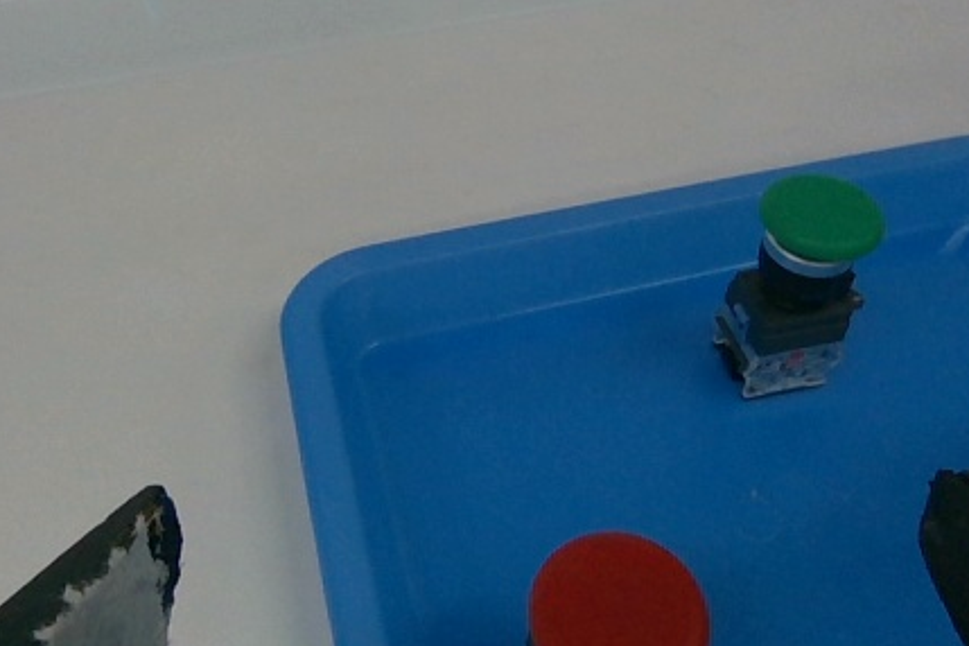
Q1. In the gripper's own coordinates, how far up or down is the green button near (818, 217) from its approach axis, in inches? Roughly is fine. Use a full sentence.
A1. The up/down move of the end effector in its own frame that lines it up with the green button near (818, 217) is 2 inches down.

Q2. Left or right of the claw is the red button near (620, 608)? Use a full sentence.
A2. The red button near (620, 608) lies to the gripper's right.

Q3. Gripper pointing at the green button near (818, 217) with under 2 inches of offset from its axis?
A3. no

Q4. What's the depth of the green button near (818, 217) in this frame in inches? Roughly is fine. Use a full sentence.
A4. Along the camera's viewing axis, the green button near (818, 217) is 11 inches out.

